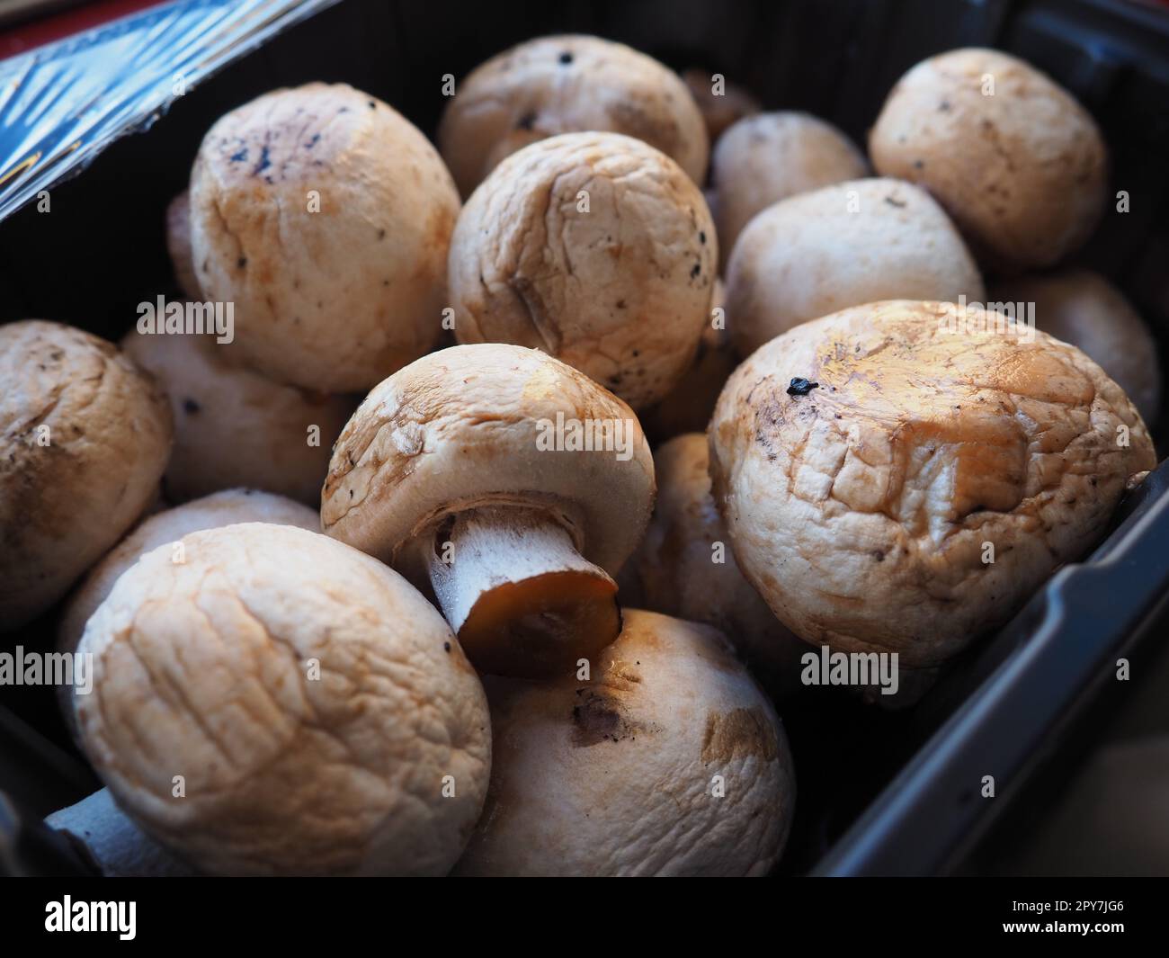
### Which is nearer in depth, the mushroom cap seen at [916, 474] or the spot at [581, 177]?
mushroom cap seen at [916, 474]

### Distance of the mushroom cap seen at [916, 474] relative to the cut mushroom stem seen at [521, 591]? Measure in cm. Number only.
4.9

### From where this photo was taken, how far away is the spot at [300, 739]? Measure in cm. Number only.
12.4

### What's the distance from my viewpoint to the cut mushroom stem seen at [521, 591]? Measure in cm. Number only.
14.4

